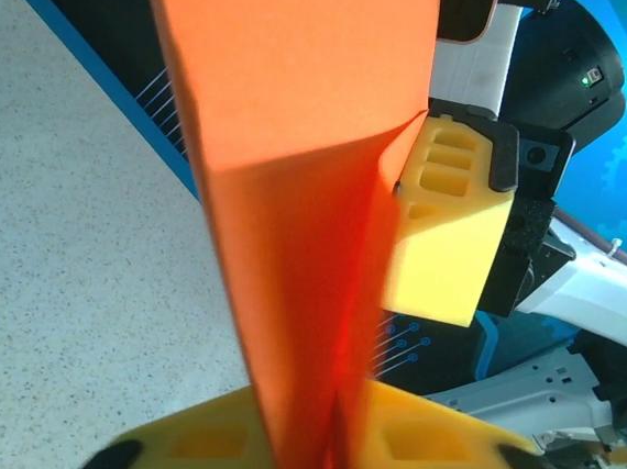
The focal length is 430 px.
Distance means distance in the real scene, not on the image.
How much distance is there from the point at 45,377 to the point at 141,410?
0.09 meters

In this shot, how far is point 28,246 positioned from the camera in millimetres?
389

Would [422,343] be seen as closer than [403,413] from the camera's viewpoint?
No

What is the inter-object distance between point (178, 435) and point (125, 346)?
1.299ft

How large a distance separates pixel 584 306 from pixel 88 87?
2.103ft

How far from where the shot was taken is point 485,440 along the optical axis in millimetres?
62

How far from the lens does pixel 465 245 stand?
91mm

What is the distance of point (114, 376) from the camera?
15.33 inches

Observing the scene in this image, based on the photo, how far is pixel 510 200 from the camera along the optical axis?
9.4 cm

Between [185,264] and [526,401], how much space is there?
417 millimetres

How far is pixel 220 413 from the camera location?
0.232 feet

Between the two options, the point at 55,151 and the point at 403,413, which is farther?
the point at 55,151

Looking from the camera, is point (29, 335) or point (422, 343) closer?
point (29, 335)

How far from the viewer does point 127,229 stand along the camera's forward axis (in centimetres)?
50.6

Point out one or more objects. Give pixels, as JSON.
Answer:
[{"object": "paper", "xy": [301, 142]}]

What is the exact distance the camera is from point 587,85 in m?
0.21

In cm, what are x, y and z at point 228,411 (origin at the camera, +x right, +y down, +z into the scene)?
(-1.4, 3.0, 7.2)

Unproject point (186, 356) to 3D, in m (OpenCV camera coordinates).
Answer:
(-0.141, 0.135, 0.472)
